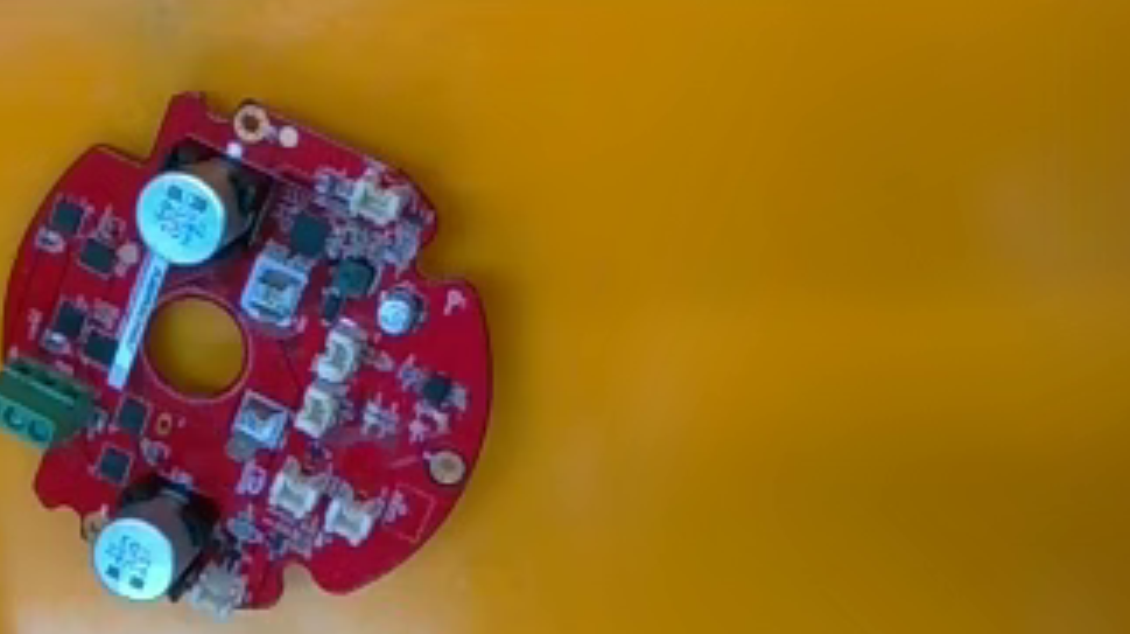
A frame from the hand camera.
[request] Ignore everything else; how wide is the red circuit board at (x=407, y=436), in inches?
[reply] roughly 3.5 inches
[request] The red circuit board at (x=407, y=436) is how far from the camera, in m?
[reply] roughly 0.243 metres
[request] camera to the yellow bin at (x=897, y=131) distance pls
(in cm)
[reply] roughly 24.0 centimetres
